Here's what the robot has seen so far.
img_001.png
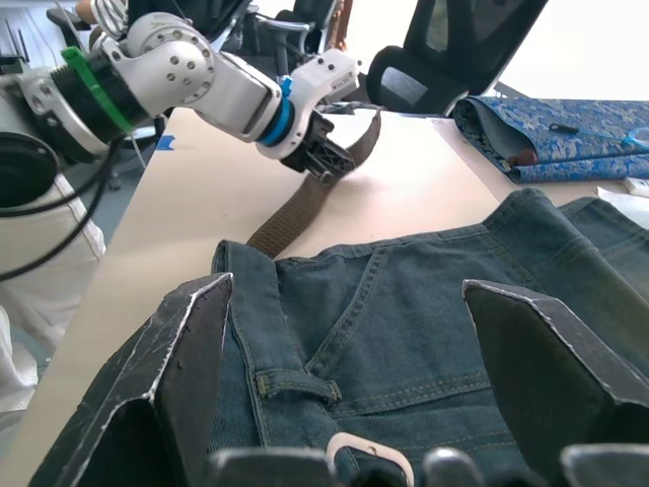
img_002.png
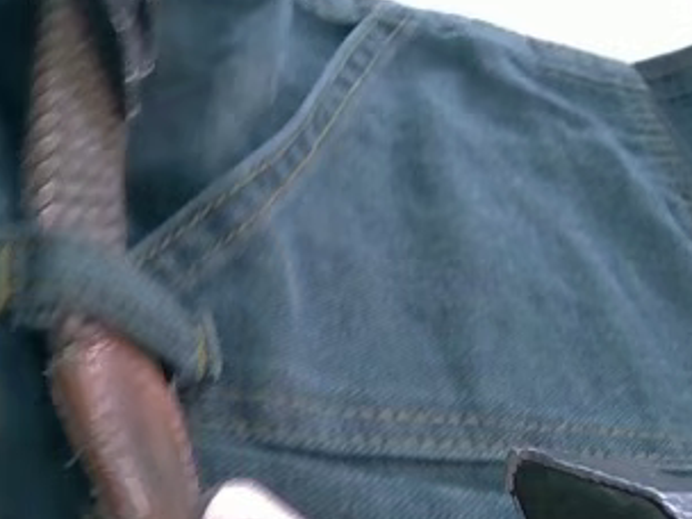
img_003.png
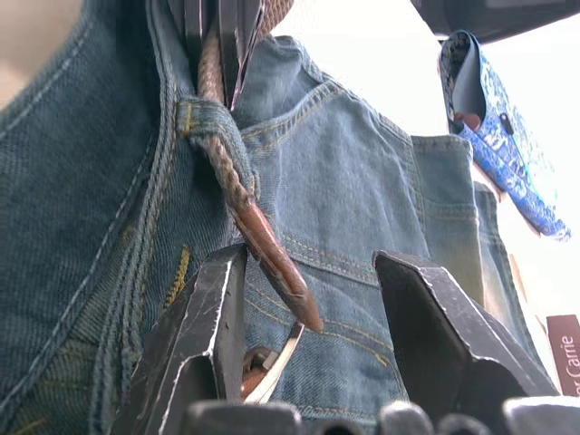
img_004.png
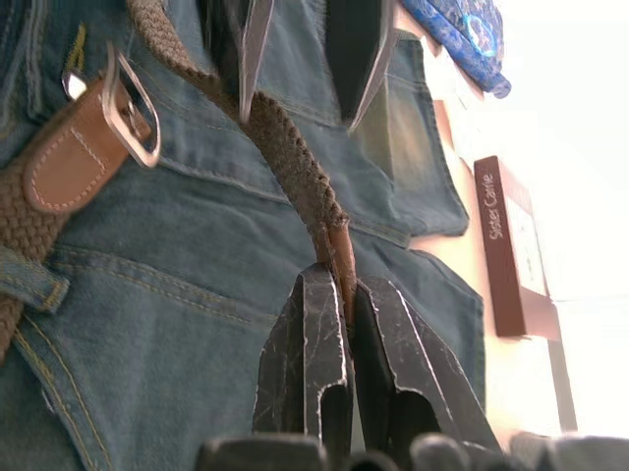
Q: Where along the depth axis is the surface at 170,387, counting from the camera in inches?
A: 6.8 in
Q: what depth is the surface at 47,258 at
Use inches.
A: 5.6 in
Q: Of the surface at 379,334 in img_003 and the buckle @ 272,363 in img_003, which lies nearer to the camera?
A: The buckle @ 272,363 in img_003
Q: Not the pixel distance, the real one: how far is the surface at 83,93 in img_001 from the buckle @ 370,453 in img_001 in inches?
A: 10.8 in
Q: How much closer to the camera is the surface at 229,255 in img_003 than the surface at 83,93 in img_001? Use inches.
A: 6.7 in
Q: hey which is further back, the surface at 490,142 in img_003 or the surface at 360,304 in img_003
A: The surface at 490,142 in img_003
